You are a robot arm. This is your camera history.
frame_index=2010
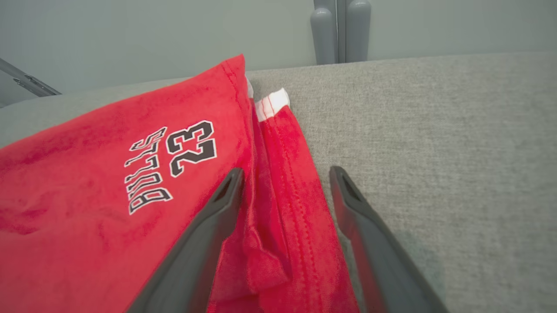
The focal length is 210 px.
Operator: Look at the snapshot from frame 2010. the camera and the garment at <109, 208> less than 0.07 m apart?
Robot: No.
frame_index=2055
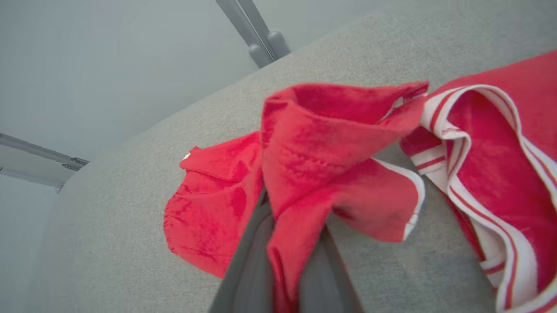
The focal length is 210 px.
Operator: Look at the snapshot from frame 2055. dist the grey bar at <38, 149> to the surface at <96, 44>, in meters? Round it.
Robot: 0.64
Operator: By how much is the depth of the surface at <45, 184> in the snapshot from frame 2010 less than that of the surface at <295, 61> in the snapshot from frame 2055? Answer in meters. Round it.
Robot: 0.18
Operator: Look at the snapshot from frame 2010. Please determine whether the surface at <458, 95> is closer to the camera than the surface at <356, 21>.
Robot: Yes.
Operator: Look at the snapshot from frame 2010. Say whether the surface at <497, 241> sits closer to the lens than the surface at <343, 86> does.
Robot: Yes.
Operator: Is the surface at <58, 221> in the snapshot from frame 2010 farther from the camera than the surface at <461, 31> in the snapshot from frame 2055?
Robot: No.
